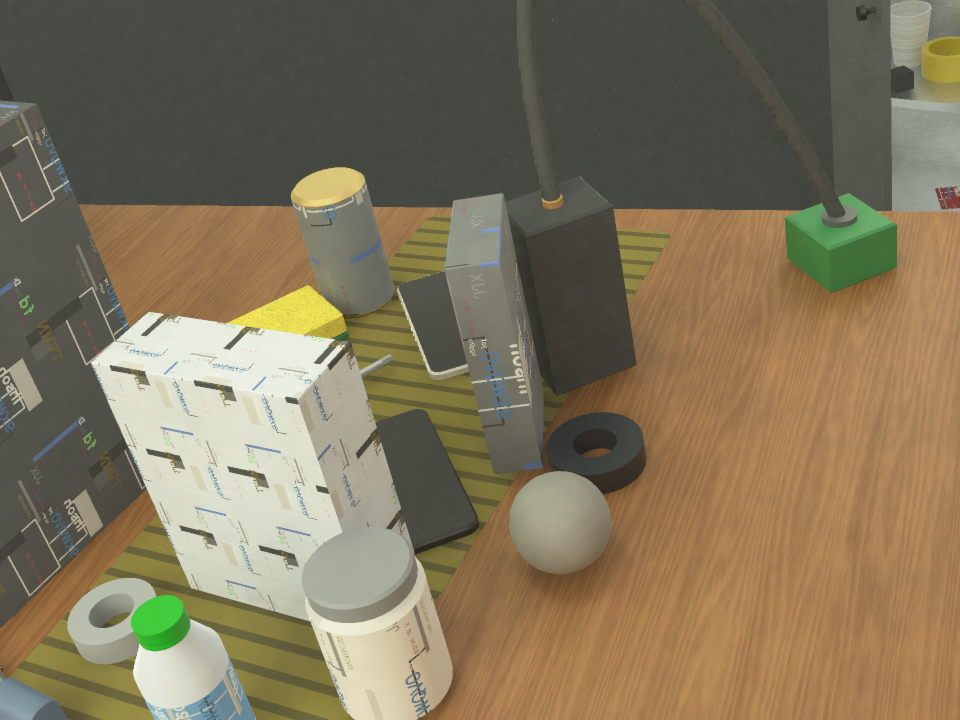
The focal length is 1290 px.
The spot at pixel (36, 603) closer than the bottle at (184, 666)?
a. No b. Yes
a

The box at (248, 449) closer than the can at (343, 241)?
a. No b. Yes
b

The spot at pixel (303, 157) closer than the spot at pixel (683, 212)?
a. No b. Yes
a

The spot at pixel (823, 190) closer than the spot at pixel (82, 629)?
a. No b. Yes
a

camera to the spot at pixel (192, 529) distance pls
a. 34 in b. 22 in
a

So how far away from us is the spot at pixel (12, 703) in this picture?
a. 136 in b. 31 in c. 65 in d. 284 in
b

